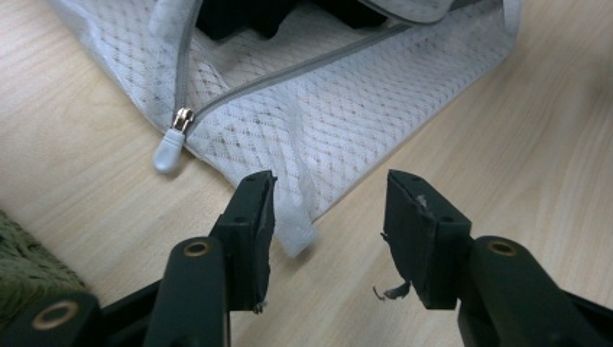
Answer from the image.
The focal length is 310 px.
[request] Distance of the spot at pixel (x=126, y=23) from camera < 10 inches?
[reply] Yes
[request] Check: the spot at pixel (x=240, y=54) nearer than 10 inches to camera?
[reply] Yes
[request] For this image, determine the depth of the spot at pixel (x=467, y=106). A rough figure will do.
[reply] Its depth is about 7 inches.
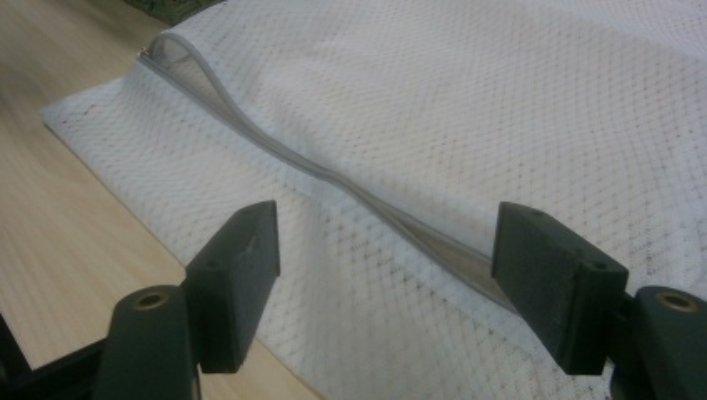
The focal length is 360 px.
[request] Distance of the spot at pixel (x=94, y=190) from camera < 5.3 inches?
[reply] No
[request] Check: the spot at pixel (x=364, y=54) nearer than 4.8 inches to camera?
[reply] No
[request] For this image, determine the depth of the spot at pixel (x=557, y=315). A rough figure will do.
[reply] Its depth is about 3 inches.
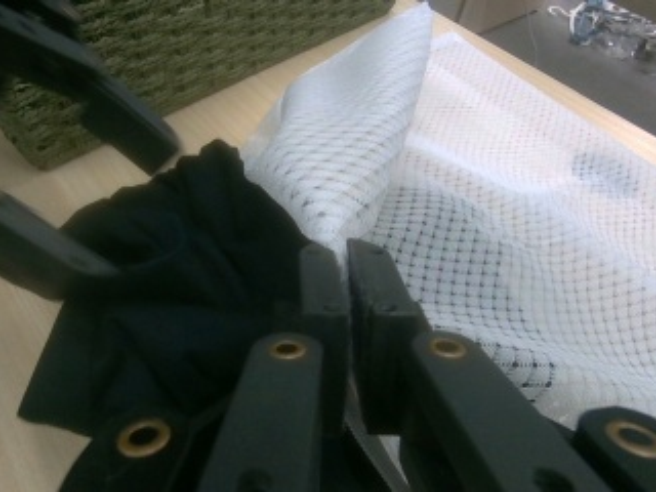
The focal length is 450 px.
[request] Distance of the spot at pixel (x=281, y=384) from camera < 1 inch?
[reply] No
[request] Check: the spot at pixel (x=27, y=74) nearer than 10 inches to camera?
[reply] Yes
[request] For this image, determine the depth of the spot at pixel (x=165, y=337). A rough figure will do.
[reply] Its depth is about 6 inches.
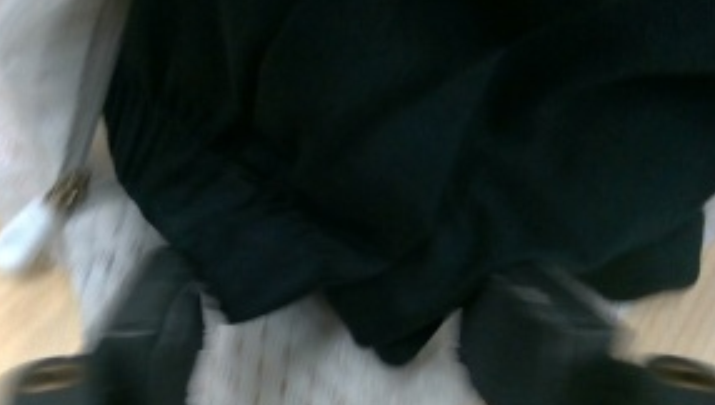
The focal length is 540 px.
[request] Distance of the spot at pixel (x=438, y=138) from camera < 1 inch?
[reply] No
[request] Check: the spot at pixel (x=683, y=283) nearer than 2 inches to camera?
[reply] No
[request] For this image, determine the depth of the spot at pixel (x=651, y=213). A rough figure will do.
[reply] Its depth is about 4 inches.
